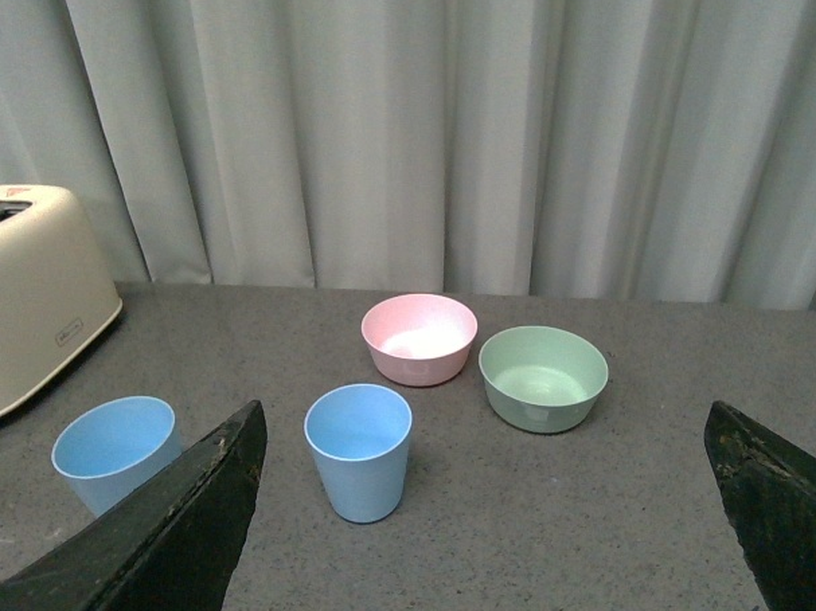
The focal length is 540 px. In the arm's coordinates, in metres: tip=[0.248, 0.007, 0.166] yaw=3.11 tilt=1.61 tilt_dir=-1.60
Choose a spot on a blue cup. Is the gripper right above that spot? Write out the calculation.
Blue cup: pixel (114, 447)
Where the gripper would land: below the image
Gap right in the image ≈ -0.250 m
Gap up in the image ≈ 0.215 m
Image right, in the arm's axes = (cos(yaw), sin(yaw)) = (cos(3.11), sin(3.11)) = (-1.000, 0.032)
Image up, in the arm's axes = (-sin(yaw), cos(yaw)) = (-0.032, -1.000)
Move = gap right × image right + gap up × image up = -0.250 × (-1.000, 0.032) + 0.215 × (-0.032, -1.000) = (0.243, -0.223) m
New position = tip + move = (0.248, 0.007) + (0.243, -0.223) = (0.491, -0.216) m
Distance to move = √(0.243² + (-0.223)²) = 0.330 m
Lined up (within 0.02 m)? 0.330 ≥ 0.02, so no
